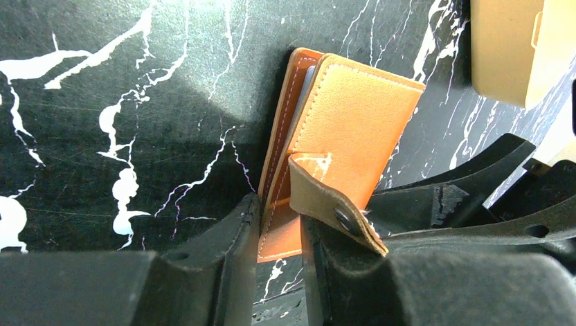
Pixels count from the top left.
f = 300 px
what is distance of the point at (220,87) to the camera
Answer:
11.5 cm
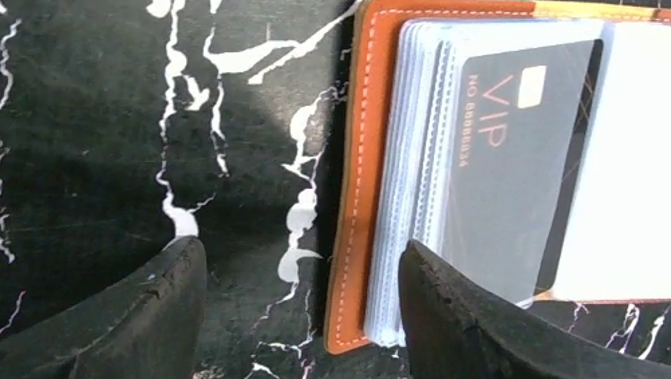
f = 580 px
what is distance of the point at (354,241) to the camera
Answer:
16.2 cm
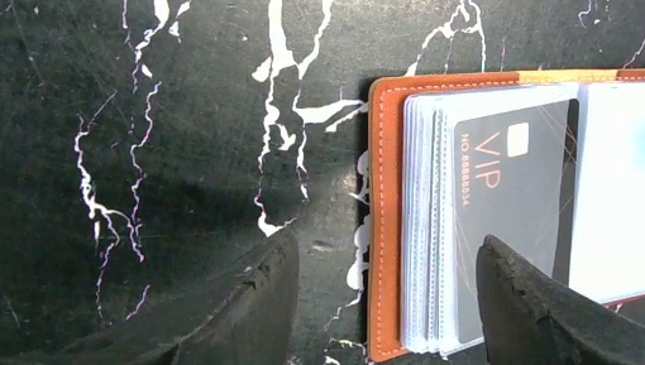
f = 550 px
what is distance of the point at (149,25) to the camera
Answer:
15.4 cm
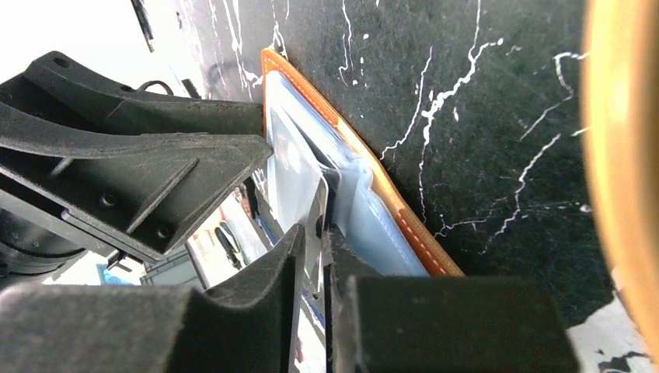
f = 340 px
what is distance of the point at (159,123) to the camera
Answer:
18.7 cm
